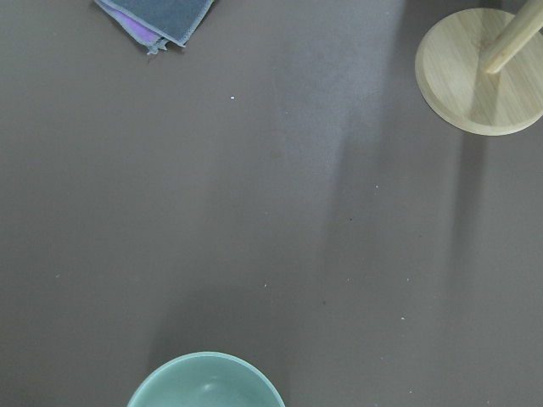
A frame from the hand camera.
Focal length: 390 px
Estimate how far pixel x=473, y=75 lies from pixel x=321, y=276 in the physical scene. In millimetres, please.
270
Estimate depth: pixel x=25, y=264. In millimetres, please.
389
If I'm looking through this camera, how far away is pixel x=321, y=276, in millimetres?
381
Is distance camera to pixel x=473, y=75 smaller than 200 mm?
No.
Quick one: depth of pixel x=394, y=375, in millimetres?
359
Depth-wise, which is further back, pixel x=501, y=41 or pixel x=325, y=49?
pixel x=325, y=49
